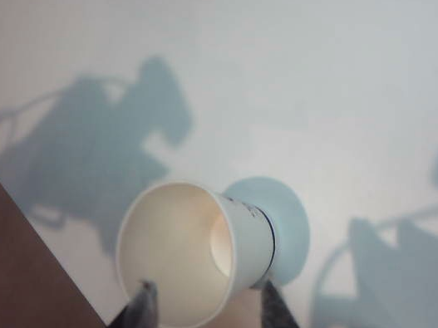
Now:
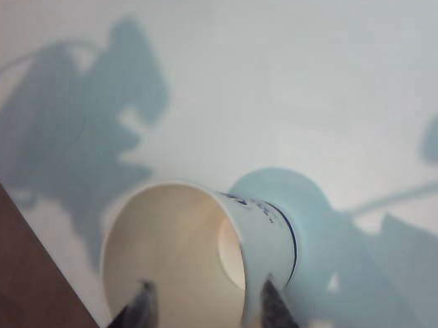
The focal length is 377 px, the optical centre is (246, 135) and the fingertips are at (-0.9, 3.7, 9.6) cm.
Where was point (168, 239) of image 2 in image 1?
[170, 233]
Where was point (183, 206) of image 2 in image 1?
[184, 204]
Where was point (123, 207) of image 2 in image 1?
[138, 201]
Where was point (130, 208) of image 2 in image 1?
[143, 204]
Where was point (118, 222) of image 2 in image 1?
[133, 215]
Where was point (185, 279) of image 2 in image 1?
[182, 267]
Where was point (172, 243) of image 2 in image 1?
[173, 237]
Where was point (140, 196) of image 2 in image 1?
[153, 192]
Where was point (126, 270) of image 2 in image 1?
[135, 260]
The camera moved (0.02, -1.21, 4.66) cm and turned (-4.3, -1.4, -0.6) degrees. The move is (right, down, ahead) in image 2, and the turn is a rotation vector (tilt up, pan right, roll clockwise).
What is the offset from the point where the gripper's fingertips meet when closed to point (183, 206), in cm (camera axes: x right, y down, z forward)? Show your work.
Match in image 1: (184, 204)
Lens distortion: small
With the camera's turn undone = (184, 204) rotated by (4.3, 1.4, 0.6) degrees = (193, 174)
Parallax in y = 174 - 206 = -32 px
Pixels from centre = 174 - 135 = 39 px
Depth = (focal length * move down - pixels from centre * move ahead) / parallax = (377 * (-1.21) - 39 * 4.66) / (-32) = (-456.17 - 181.74) / (-32) = -637.91 / (-32) = 19.9 cm
Right of the camera = (x - centre x) * depth / focal length = (183 - 246) * 19.9 / 377 = -3.3 cm
Down from the camera = (y - centre y) * depth / focal length = (206 - 135) * 19.9 / 377 = 3.7 cm
Offset = (right, down, depth) - fingertips = (-3.3, 3.7, 19.9) - (-0.9, 3.7, 9.6) = (-2.4, 0.0, 10.3) cm
Would the fingertips close on that exact spot? no
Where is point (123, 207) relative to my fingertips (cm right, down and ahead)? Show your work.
Match in image 1: (138, 201)
Lens distortion: small
With the camera's turn undone = (138, 201) rotated by (4.3, 1.4, 0.6) degrees = (148, 171)
Parallax in y = 171 - 207 = -36 px
Pixels from centre = 171 - 135 = 36 px
Depth = (focal length * move down - pixels from centre * move ahead) / parallax = (377 * (-1.21) - 36 * 4.66) / (-36) = (-456.17 - 167.76) / (-36) = -623.93 / (-36) = 17.3 cm
Right of the camera = (x - centre x) * depth / focal length = (123 - 246) * 17.3 / 377 = -5.6 cm
Down from the camera = (y - centre y) * depth / focal length = (207 - 135) * 17.3 / 377 = 3.3 cm
Offset = (right, down, depth) - fingertips = (-5.6, 3.3, 17.3) - (-0.9, 3.7, 9.6) = (-4.7, -0.4, 7.7) cm
Would the fingertips close on that exact spot? no
